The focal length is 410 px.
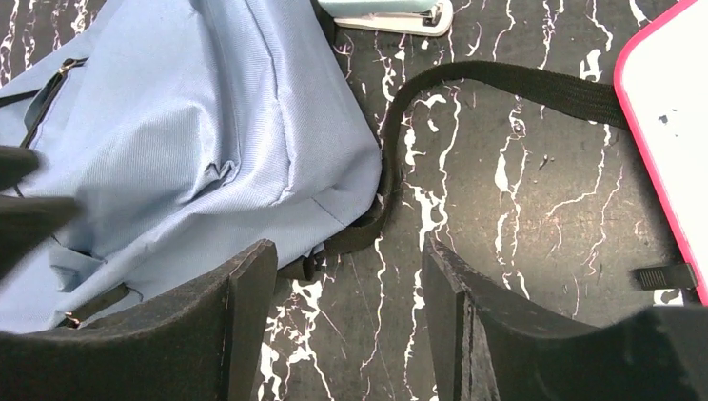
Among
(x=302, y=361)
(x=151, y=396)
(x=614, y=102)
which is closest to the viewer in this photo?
(x=151, y=396)

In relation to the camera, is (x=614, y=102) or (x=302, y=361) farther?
(x=302, y=361)

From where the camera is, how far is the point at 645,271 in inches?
9.64

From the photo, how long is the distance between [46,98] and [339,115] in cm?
30.8

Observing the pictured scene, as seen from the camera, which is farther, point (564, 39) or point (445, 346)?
point (564, 39)

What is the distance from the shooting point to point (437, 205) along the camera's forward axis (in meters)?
0.306

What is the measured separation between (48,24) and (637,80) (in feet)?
2.142

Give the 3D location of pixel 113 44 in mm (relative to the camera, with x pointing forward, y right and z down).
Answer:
(307, -177, -115)

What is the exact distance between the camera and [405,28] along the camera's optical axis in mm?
327

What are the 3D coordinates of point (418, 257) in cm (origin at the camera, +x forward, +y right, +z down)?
(30.6, 4.8, 4.2)

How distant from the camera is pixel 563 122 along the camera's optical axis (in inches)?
10.95

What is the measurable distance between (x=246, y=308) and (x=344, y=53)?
28.9 cm

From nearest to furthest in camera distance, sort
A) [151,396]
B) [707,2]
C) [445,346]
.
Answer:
[151,396], [445,346], [707,2]

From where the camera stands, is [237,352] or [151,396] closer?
[151,396]

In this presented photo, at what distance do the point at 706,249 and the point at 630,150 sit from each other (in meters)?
0.075

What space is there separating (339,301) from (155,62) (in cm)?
21.7

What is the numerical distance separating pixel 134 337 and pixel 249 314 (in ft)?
0.181

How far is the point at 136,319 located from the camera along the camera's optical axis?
0.253 ft

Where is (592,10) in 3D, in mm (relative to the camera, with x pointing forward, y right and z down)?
(280, 167, -133)

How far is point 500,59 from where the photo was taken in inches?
11.89

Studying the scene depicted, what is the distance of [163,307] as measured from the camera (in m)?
0.086

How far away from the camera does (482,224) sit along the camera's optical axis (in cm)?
29.1

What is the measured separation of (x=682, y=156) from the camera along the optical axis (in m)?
0.220
